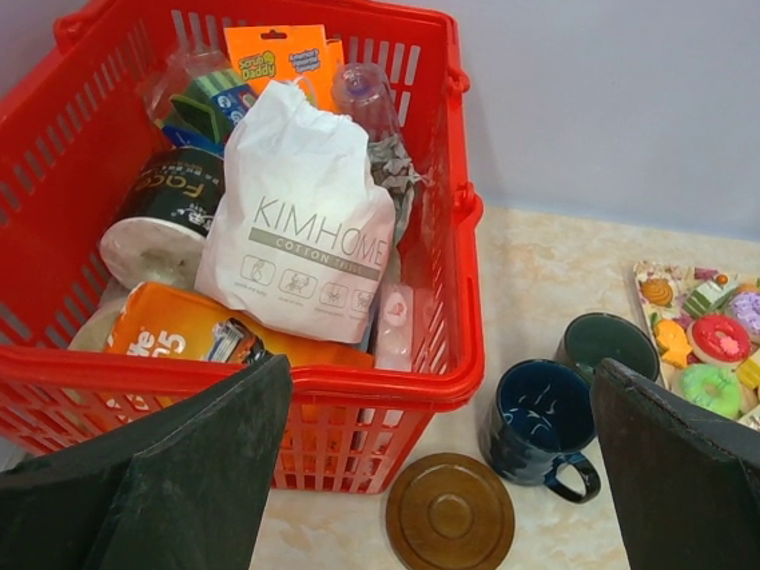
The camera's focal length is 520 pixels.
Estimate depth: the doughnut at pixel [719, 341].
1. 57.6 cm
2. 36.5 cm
1. 57.6 cm
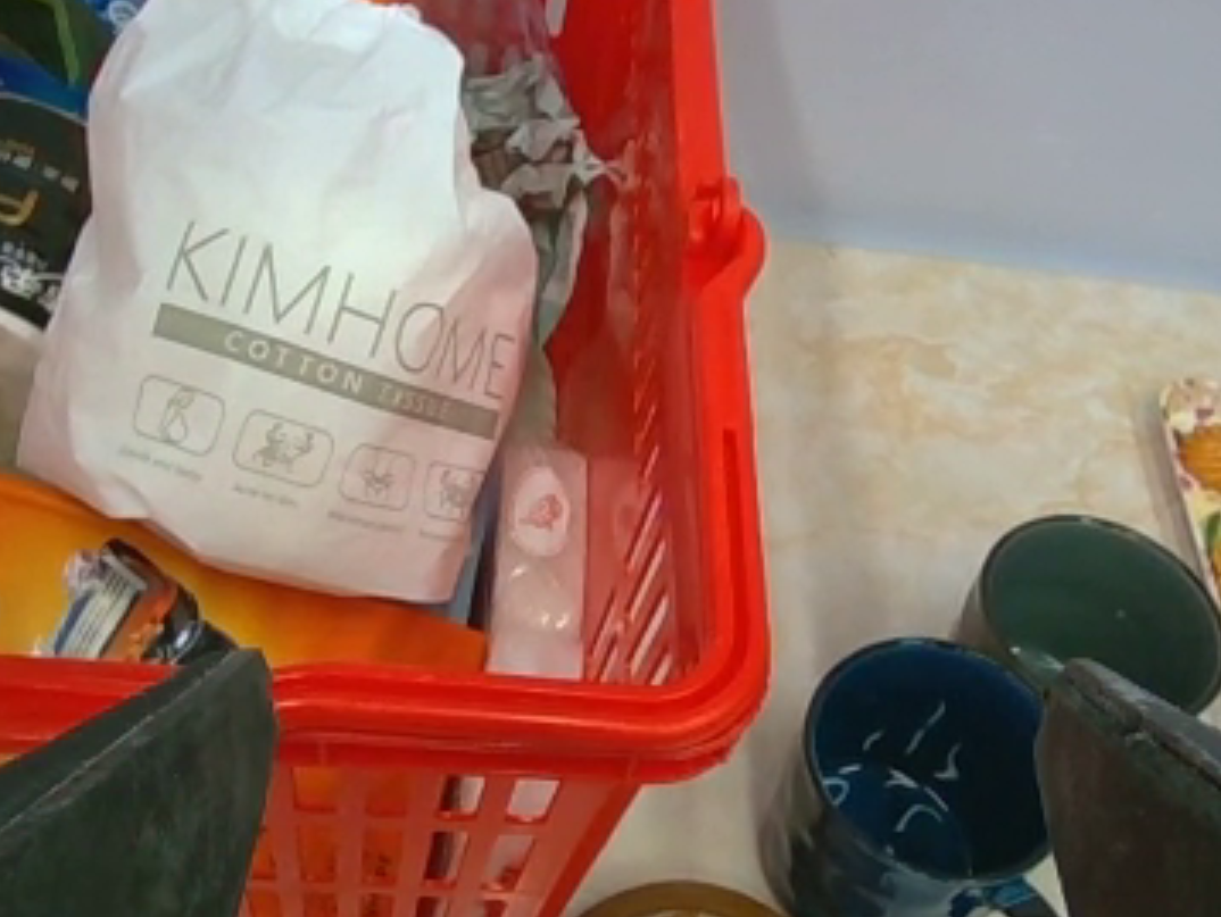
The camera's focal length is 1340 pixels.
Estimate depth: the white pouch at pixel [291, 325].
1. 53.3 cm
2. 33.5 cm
2. 33.5 cm
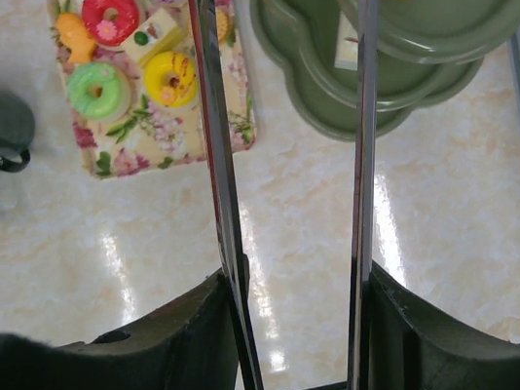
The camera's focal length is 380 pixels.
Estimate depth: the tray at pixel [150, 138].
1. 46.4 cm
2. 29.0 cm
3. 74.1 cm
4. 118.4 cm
1. 46.4 cm
